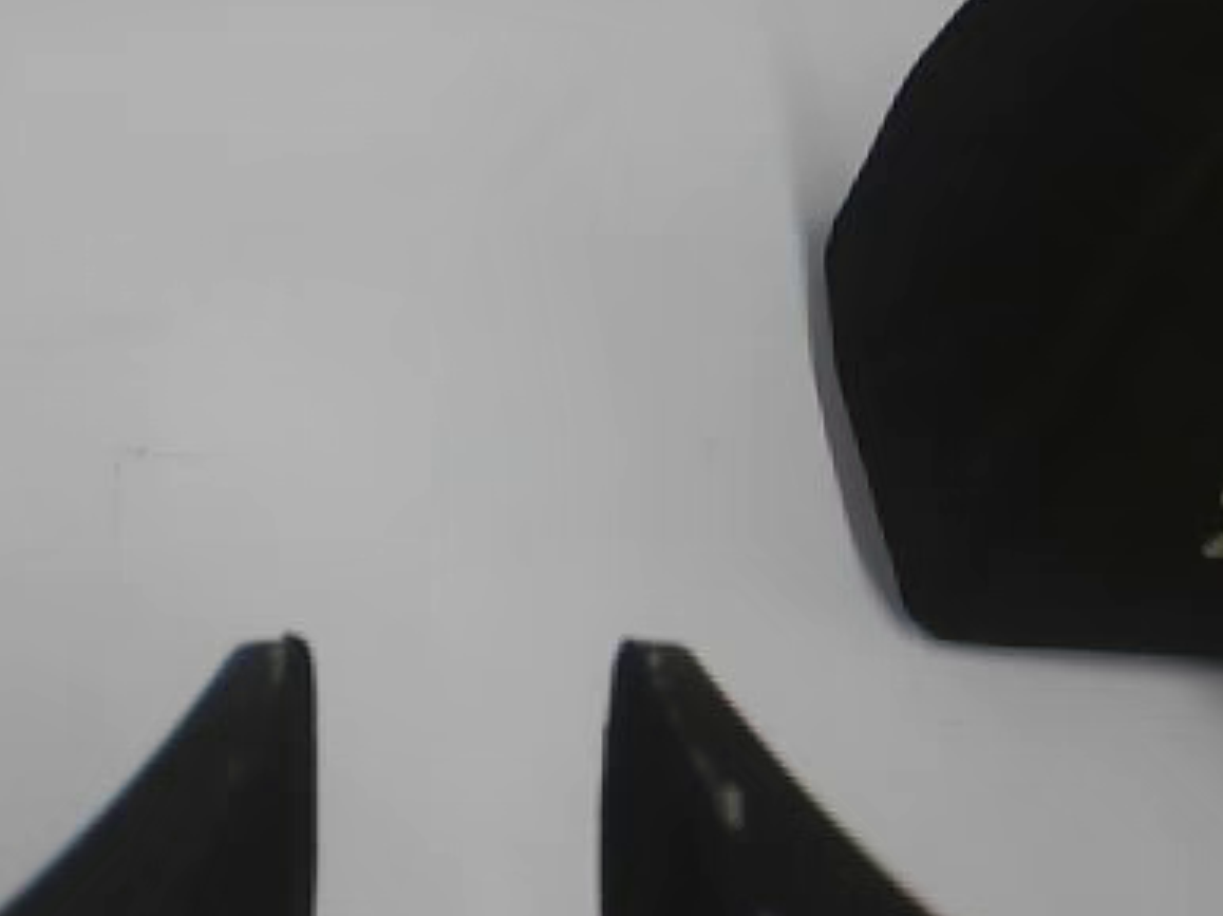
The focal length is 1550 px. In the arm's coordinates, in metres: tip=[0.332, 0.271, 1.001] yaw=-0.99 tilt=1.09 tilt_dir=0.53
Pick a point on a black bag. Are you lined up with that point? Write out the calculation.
Black bag: pixel (1142, 296)
Going straight down, the gripper lands: below the picture
Gap right in the picture ≈ 0.170 m
Gap up in the picture ≈ 0.193 m
Picture right, in the arm's axes = (cos(yaw), sin(yaw)) = (cos(-0.99), sin(-0.99)) = (0.549, -0.836)
Picture up, in the arm's axes = (-sin(yaw), cos(yaw)) = (0.836, 0.549)
Move = gap right · picture right + gap up · picture up = 0.170 · (0.549, -0.836) + 0.193 · (0.836, 0.549) = (0.255, -0.036) m
New position = tip + move = (0.332, 0.271) + (0.255, -0.036) = (0.587, 0.235) m
Distance to move = √(0.255² + (-0.036)²) = 0.258 m
Lined up (within 0.02 m)? 0.258 ≥ 0.02, so no
